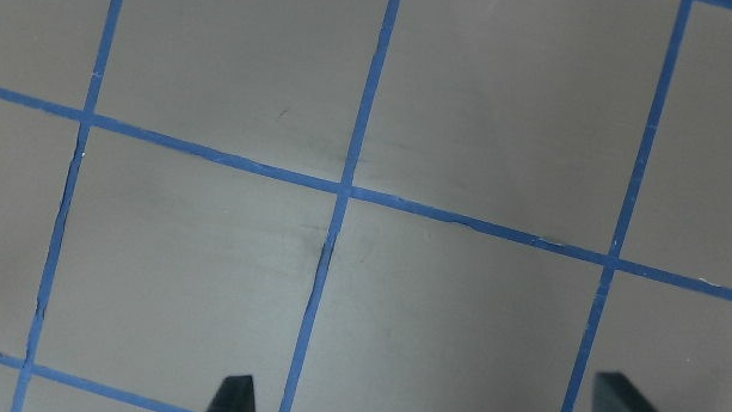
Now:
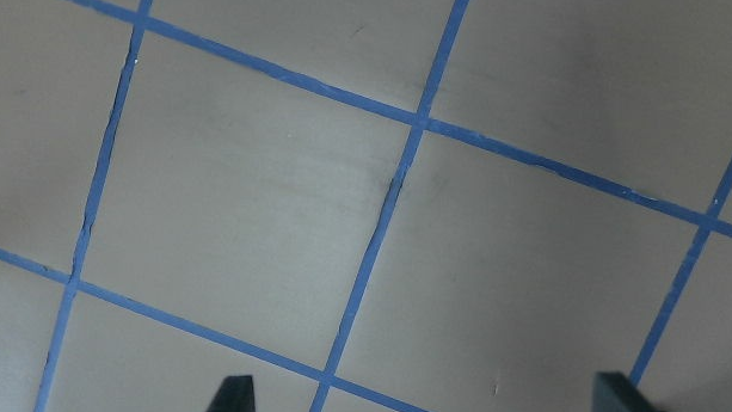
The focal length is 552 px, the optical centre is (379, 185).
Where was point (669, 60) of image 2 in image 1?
[557, 121]
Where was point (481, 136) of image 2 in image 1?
[401, 199]
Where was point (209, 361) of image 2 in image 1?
out of view
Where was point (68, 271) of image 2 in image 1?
[23, 356]
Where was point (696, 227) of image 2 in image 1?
[602, 267]
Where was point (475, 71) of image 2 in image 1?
[390, 142]
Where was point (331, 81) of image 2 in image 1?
[262, 160]
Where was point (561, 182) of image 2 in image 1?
[476, 235]
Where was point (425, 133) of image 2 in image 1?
[350, 200]
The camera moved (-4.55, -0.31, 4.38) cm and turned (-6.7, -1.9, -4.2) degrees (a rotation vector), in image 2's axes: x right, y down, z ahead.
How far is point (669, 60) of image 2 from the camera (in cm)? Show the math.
Same point in image 1: (557, 121)
Lens distortion: small
With the camera's turn undone = (557, 121) rotated by (6.7, 1.9, 4.2) degrees = (588, 68)
Disparity in x = 588 − 669 = -81 px
Pixels from centre = 588 − 379 = 209 px
Depth = (focal length × move right − pixels from centre × move ahead) ÷ disparity = (552 × (-4.55) − 209 × 4.38) ÷ (-81) = (-2511.6 − 915.42) ÷ (-81) = -3427.02 ÷ (-81) = 42.3 cm
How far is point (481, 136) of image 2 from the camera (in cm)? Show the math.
Same point in image 1: (401, 199)
Lens distortion: small
With the camera's turn undone = (401, 199) rotated by (6.7, 1.9, 4.2) degrees = (421, 137)
Disparity in x = 421 − 481 = -60 px
Pixels from centre = 421 − 379 = 42 px
Depth = (focal length × move right − pixels from centre × move ahead) ÷ disparity = (552 × (-4.55) − 42 × 4.38) ÷ (-60) = (-2511.6 − 183.96) ÷ (-60) = -2695.56 ÷ (-60) = 44.9 cm
